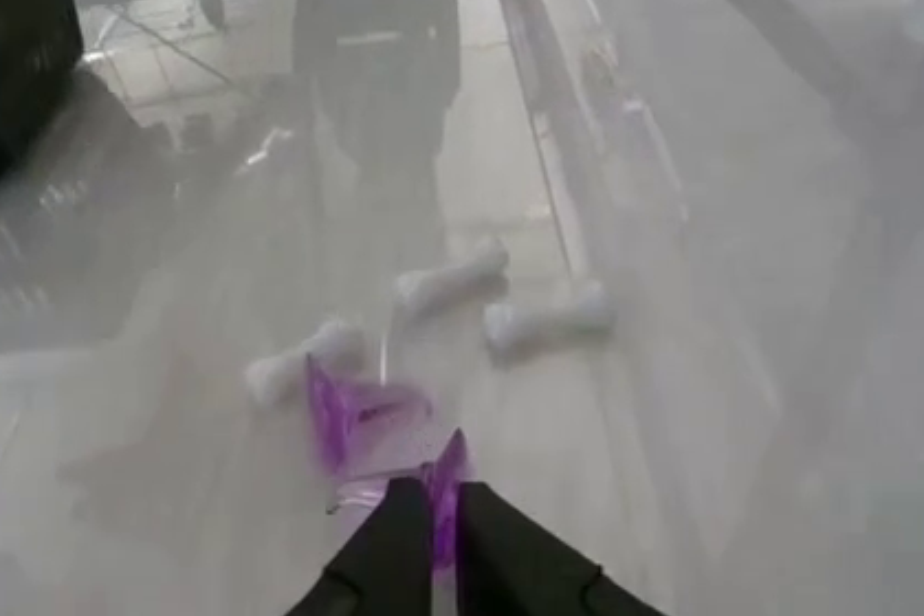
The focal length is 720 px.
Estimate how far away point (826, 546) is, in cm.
10.4
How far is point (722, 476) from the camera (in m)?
0.114
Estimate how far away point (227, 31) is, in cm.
26.8
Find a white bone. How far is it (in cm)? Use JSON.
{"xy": [335, 346], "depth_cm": 14.4}
